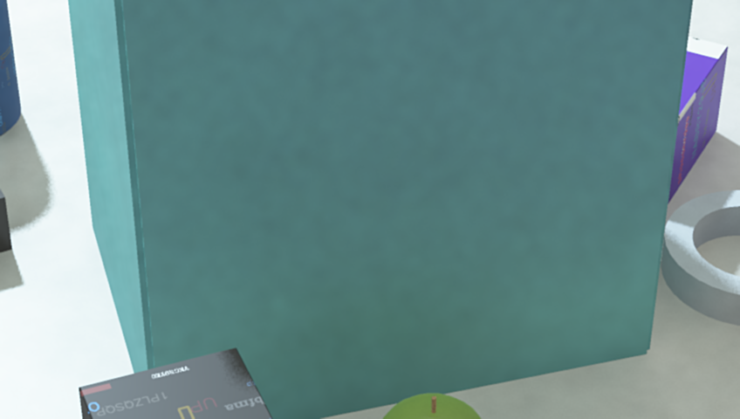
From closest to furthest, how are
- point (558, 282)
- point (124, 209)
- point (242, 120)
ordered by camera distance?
point (242, 120), point (124, 209), point (558, 282)

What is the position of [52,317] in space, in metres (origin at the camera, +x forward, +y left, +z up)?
(1.132, 0.196, -0.067)

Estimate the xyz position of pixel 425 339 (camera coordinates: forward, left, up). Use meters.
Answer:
(1.047, -0.032, -0.074)

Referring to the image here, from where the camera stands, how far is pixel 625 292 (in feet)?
3.513

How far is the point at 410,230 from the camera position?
39.23 inches

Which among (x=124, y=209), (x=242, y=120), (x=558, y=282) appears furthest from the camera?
(x=558, y=282)

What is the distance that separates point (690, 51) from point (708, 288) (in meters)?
0.201

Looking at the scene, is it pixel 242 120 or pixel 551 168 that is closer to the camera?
pixel 242 120

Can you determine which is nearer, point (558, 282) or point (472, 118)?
point (472, 118)

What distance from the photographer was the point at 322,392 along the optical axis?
1048 mm

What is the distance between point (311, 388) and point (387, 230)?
112 mm

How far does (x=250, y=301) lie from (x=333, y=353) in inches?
2.64

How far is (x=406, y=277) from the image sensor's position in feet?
3.331

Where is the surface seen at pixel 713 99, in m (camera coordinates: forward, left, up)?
(1.261, -0.236, 0.076)

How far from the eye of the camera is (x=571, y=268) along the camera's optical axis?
41.22 inches

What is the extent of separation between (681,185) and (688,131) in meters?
0.043

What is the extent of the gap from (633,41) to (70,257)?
1.354 feet

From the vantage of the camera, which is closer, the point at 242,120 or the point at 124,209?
the point at 242,120

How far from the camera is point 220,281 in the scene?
98.0cm

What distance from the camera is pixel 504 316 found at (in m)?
1.054

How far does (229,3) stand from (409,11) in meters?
0.093

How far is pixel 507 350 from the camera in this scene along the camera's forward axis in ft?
3.513

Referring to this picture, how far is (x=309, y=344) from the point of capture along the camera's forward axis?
102.4 cm
